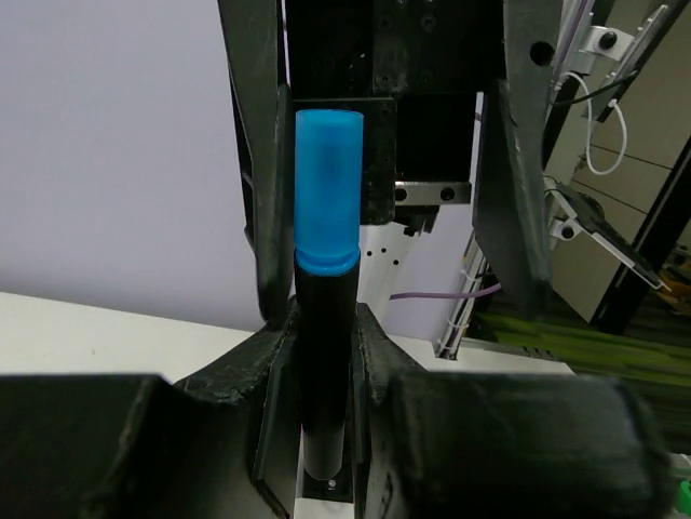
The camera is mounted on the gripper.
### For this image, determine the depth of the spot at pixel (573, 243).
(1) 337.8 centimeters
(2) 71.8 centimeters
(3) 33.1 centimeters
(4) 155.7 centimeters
(1) 337.8 centimeters

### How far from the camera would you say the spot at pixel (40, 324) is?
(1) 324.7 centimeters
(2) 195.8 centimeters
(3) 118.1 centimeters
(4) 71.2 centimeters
(4) 71.2 centimeters

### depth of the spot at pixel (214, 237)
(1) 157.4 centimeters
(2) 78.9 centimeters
(2) 78.9 centimeters

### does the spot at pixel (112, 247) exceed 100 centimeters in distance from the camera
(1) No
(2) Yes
(1) No

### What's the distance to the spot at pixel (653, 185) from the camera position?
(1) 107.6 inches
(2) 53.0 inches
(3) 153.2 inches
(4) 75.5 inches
(1) 107.6 inches

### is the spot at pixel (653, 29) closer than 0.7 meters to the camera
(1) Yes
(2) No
(1) Yes

